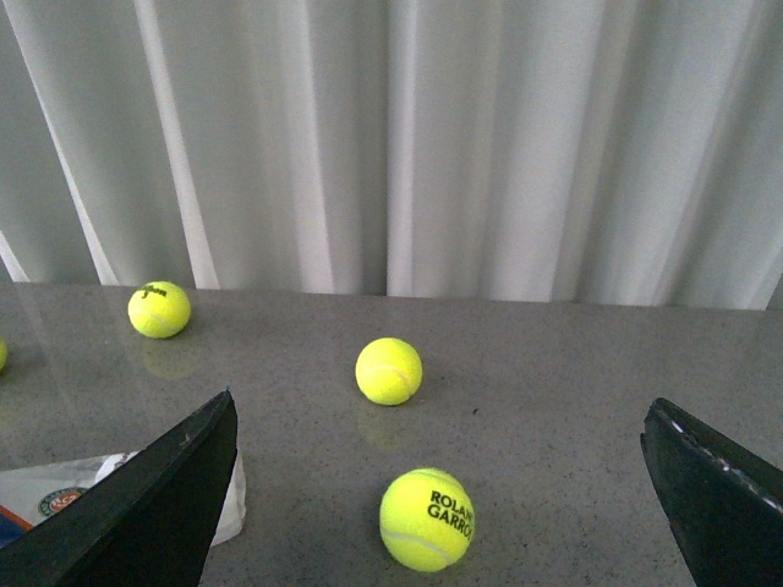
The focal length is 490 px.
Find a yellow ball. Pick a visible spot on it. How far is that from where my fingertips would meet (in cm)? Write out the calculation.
Where the fingertips would meet: pixel (430, 408), depth ≈ 10.0 cm
Yellow ball: pixel (428, 520), depth ≈ 31.5 cm
Forward = object depth - fingertip depth = 31.5 - 10.0 = 21.5 cm
Right of the fingertips ≈ 1.6 cm
Down from the fingertips ≈ 12.1 cm
Distance = √(forward² + right² + down²) = √(21.5² + 1.6² + 12.1²) = 24.7 cm
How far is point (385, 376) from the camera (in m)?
0.469
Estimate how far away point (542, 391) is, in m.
0.526
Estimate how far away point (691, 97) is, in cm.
54.8
